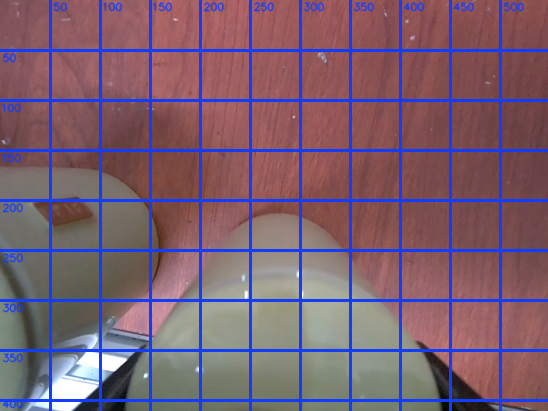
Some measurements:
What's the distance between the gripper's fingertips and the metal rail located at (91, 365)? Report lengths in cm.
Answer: 12.8
